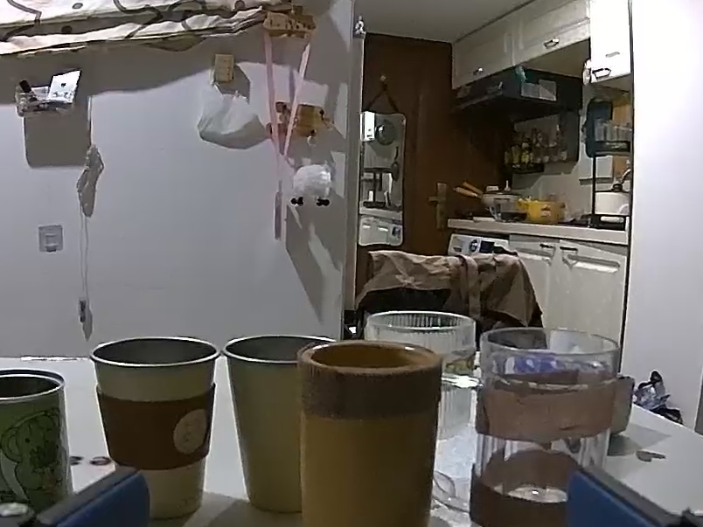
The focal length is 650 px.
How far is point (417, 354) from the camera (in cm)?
33.2
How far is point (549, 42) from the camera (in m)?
2.542
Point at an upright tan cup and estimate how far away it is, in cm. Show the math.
Pixel: (365, 461)
Endpoints: (301, 463), (433, 473)
Size in pixels = √((433 − 301)² + (473 − 463)²) = 132 px
Real size ≈ 6.4 cm
Depth = focal length × real size / size in pixels = 650 × 6.4 / 132 = 31.5 cm
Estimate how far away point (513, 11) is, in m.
2.812
